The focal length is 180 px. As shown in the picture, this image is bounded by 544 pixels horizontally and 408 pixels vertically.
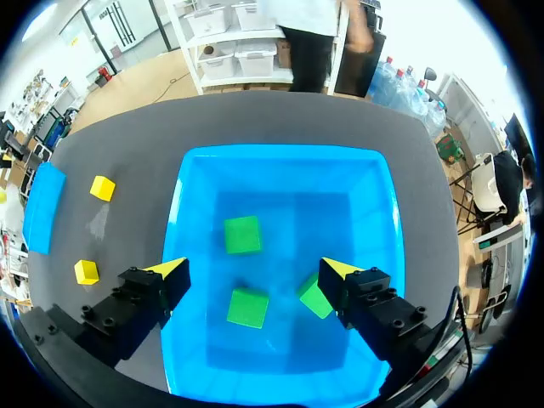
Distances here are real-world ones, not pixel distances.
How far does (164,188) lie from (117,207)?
0.09 metres

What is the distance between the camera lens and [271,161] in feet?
0.45

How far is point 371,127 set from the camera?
8.82 inches

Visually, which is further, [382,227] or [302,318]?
[302,318]

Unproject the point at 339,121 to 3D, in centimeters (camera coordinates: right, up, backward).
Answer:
(11.5, 11.4, -23.0)

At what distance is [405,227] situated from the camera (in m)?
0.17

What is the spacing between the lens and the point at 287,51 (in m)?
1.01

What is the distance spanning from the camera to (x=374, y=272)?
0.246 ft

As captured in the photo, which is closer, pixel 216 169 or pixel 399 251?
pixel 399 251

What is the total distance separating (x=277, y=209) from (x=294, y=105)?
0.554 ft

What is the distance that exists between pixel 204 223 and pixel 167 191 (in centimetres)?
8.3

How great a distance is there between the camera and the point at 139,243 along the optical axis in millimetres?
184

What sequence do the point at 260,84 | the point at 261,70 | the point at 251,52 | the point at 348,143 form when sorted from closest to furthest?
1. the point at 348,143
2. the point at 251,52
3. the point at 261,70
4. the point at 260,84

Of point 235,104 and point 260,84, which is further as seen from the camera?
point 260,84

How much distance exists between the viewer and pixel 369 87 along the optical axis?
1.10 meters

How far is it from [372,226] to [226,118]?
23.3 cm

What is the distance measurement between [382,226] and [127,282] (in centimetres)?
17.1

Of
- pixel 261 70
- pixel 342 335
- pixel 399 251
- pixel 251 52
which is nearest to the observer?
pixel 399 251

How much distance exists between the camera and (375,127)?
0.733 ft

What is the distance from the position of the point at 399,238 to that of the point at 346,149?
0.08 metres

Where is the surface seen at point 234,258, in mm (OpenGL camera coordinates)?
(-27, -59, -169)

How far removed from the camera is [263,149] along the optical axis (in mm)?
132

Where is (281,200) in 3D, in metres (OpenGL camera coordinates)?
(0.021, -0.002, -0.186)
